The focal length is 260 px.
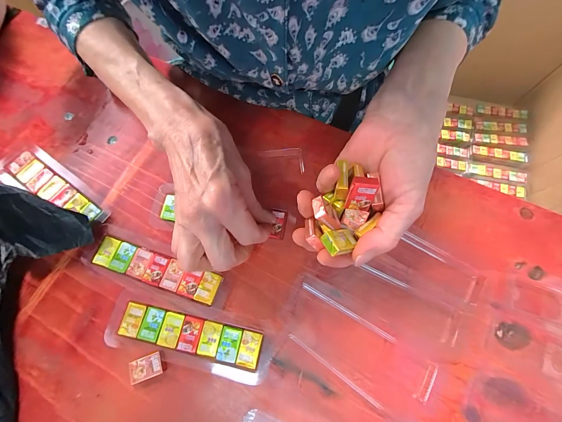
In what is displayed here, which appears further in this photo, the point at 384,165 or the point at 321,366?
the point at 321,366

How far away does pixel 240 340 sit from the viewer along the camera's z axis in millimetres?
209

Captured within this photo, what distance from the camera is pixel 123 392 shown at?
8.09 inches

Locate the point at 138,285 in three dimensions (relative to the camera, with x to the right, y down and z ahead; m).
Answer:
(-0.127, 0.067, 0.229)

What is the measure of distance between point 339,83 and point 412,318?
218mm

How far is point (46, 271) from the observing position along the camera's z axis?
0.238 m

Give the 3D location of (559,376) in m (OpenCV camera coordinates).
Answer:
(0.224, 0.133, 0.206)

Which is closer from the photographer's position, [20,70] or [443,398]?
[443,398]

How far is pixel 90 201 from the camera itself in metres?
0.251

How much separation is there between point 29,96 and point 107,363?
32.0 cm

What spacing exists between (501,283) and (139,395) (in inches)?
12.57

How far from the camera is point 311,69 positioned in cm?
21.3

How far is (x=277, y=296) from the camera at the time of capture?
22.7 centimetres

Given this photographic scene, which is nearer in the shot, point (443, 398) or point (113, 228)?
point (443, 398)

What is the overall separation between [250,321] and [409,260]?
151 millimetres

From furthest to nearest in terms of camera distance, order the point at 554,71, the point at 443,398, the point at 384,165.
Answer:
1. the point at 554,71
2. the point at 443,398
3. the point at 384,165

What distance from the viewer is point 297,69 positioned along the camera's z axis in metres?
0.211

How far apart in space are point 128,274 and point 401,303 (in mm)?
242

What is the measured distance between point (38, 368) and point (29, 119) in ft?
0.872

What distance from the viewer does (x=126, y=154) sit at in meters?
0.276

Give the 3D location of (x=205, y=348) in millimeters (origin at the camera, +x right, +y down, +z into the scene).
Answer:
(-61, 111, 208)

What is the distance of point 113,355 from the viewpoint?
214mm

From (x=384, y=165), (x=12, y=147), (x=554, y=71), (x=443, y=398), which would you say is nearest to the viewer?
(x=384, y=165)
